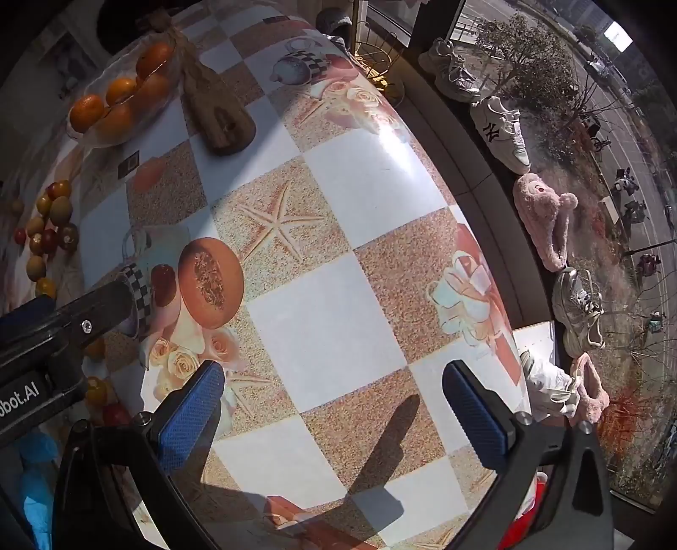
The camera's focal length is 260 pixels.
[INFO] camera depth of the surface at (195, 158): 5.8 inches
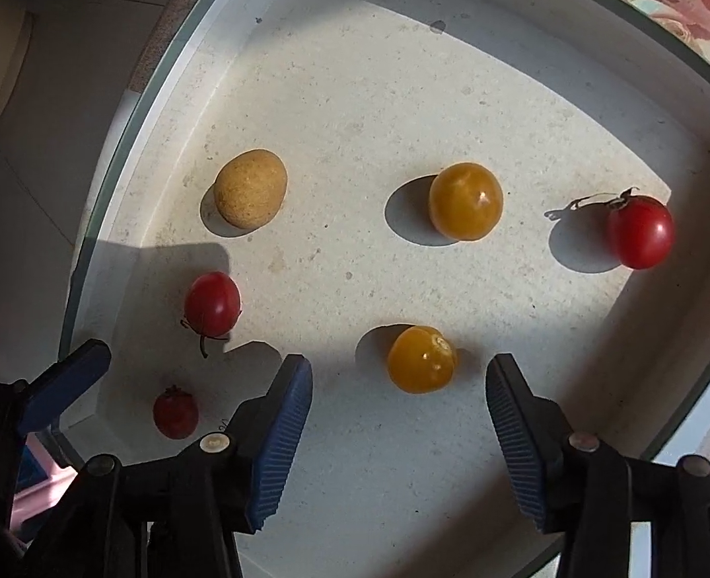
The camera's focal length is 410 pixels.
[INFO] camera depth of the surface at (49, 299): 44.2 inches
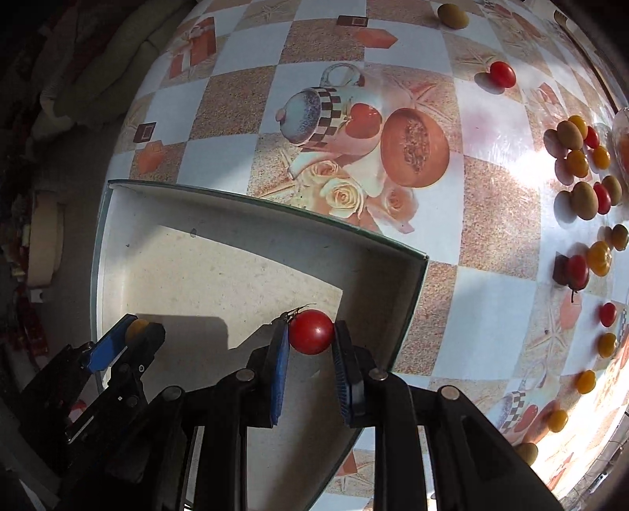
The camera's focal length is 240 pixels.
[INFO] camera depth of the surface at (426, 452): 4.6 inches
